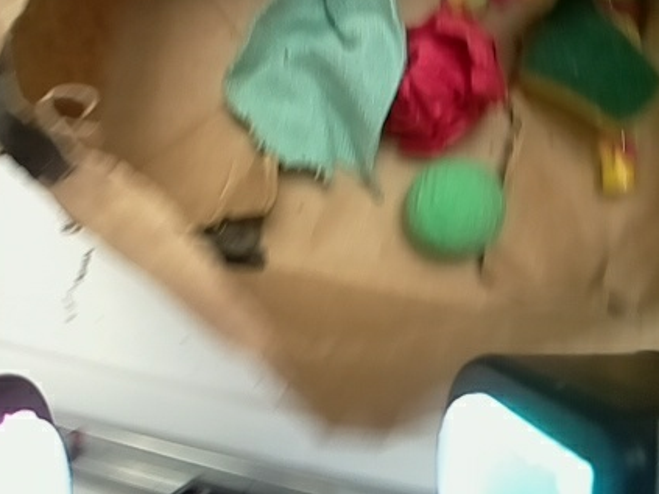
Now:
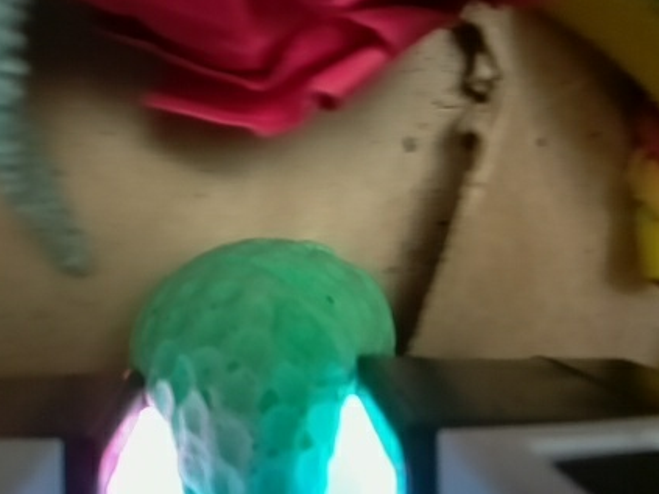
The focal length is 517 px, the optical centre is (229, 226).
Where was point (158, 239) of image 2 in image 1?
[402, 193]
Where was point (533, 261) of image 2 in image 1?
[552, 189]
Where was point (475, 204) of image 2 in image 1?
[521, 169]
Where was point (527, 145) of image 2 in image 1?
[543, 144]
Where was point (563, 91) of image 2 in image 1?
[559, 119]
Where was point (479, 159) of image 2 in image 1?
[512, 152]
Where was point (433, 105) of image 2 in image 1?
[499, 134]
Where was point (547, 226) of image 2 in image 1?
[558, 175]
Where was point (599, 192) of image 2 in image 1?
[584, 158]
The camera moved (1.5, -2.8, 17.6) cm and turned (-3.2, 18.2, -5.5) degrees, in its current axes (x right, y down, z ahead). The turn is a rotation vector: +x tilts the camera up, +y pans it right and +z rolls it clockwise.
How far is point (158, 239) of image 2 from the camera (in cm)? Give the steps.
Match in image 1: (402, 193)
Lens distortion: small
With the camera's turn undone = (402, 193) rotated by (3.2, -18.2, 5.5) degrees = (236, 174)
Disparity in x = 236 − 158 = 78 px
Pixels from centre = 236 − 229 = 7 px
Depth = (focal length × move right − pixels from centre × move ahead) / disparity = (517 × 1.5 − 7 × 17.6) / 78 = (775.5 − 123.2) / 78 = 652.3 / 78 = 8.4 cm
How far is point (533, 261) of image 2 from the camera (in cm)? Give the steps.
Match in image 1: (552, 189)
Lens distortion: too large to triangulate
Depth by eye ≈ 9.6 cm
